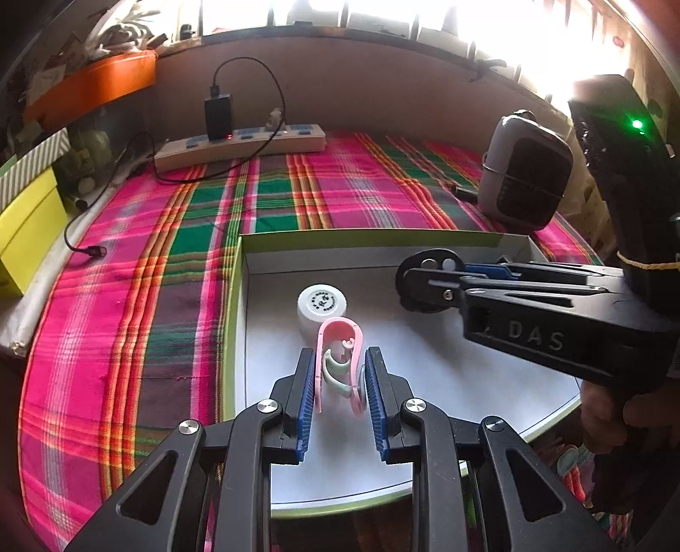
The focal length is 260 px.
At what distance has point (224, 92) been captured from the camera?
13.75 inches

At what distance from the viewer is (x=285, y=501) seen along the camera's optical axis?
0.090m

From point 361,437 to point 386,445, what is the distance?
5.5 centimetres

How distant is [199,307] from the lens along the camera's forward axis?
15.5 cm

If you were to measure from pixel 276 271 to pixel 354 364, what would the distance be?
0.090 m

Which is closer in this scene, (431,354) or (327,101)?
(431,354)

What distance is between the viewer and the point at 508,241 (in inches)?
7.60

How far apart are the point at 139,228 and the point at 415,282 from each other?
0.844 feet

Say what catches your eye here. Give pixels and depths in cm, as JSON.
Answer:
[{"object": "pink clip", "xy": [340, 361], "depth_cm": 12.9}, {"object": "green-rimmed box", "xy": [366, 236], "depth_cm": 16.8}, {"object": "white round cap", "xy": [322, 302], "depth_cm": 14.3}, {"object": "plaid cloth", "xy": [170, 272], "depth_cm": 17.1}]

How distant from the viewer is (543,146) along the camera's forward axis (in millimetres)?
189

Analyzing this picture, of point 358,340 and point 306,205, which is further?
point 306,205

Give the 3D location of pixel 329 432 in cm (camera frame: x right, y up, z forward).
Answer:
(-0.5, -7.0, 11.5)

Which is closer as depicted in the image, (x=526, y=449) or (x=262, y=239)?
(x=526, y=449)

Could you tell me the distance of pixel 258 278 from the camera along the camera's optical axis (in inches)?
6.79

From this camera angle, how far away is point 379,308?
0.168 metres

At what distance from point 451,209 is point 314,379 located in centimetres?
25.2

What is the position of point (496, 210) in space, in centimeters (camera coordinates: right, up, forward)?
(18.1, 9.1, 25.6)

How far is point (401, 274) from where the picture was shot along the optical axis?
166mm
